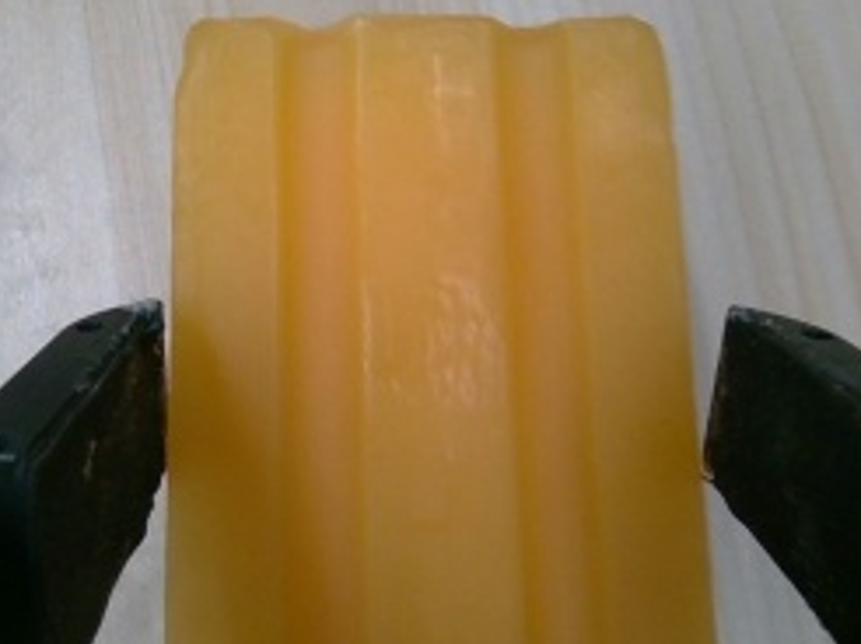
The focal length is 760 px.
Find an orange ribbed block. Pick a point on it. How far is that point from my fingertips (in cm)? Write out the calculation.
Where the fingertips would meet: pixel (422, 334), depth ≈ 11.2 cm
Orange ribbed block: pixel (439, 558), depth ≈ 9.8 cm
Forward = object depth - fingertip depth = 9.8 - 11.2 = -1.4 cm
Right of the fingertips ≈ 0.1 cm
Down from the fingertips ≈ 2.8 cm
Distance = sqrt(forward^2 + right^2 + down^2) = sqrt((-1.4)^2 + 0.1^2 + 2.8^2) = 3.1 cm
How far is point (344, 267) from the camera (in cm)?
10.5
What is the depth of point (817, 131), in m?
0.199
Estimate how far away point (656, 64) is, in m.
0.112
